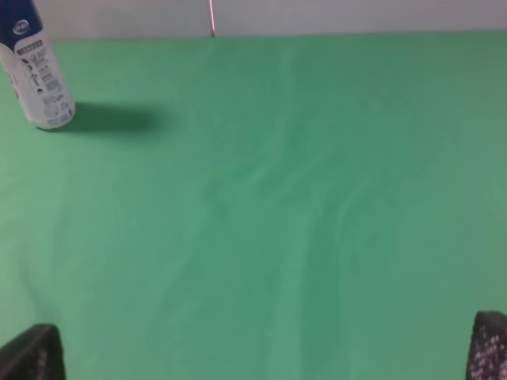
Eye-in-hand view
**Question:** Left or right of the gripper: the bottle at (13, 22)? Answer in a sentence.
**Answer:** To center on the bottle at (13, 22), the arm must translate left.

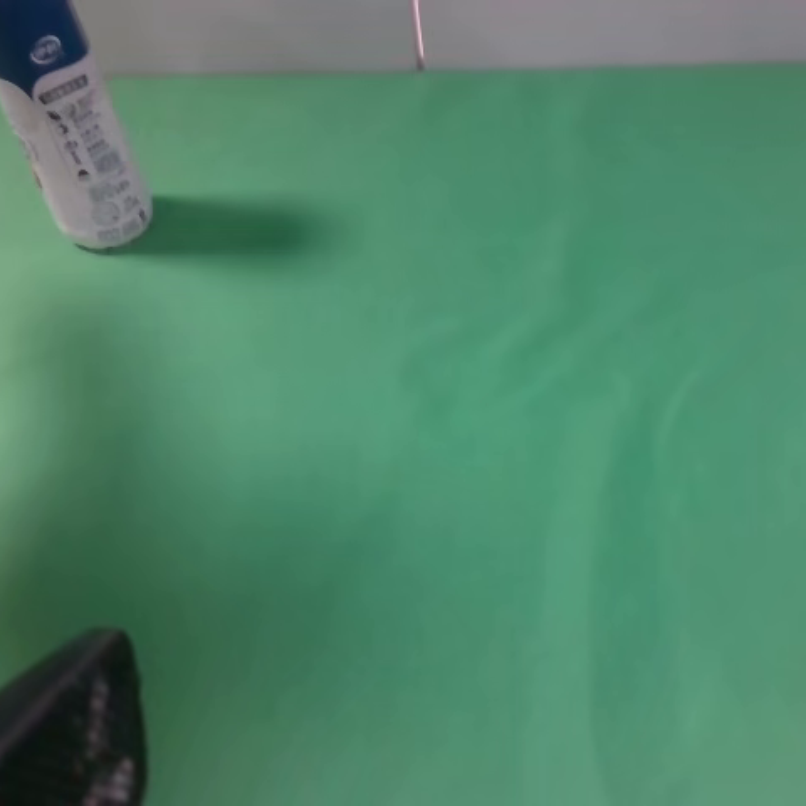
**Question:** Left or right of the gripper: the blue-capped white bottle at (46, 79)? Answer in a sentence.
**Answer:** To center on the blue-capped white bottle at (46, 79), the arm must translate left.

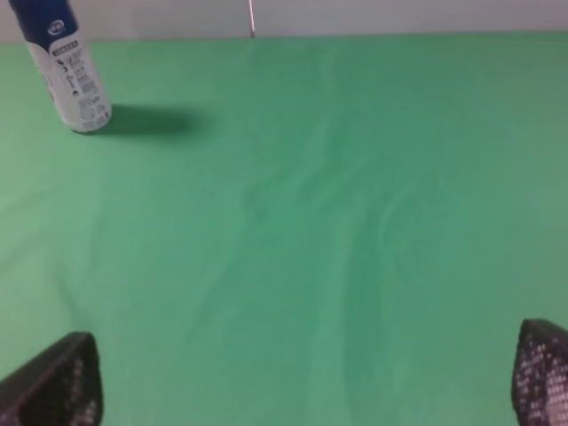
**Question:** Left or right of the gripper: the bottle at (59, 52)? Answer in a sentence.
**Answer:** To center on the bottle at (59, 52), the arm must translate left.

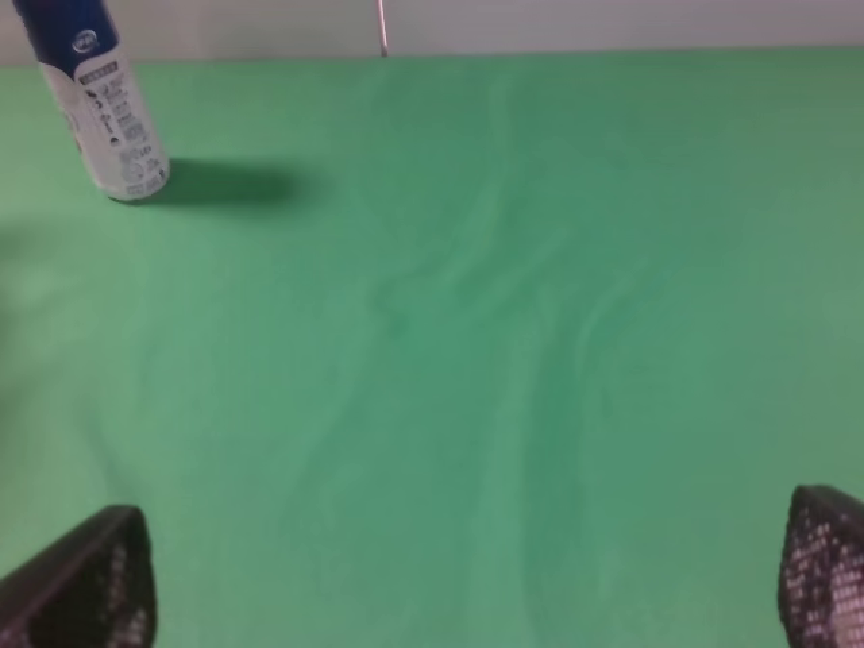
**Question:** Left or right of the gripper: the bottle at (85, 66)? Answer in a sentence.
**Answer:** To center on the bottle at (85, 66), the arm must translate left.

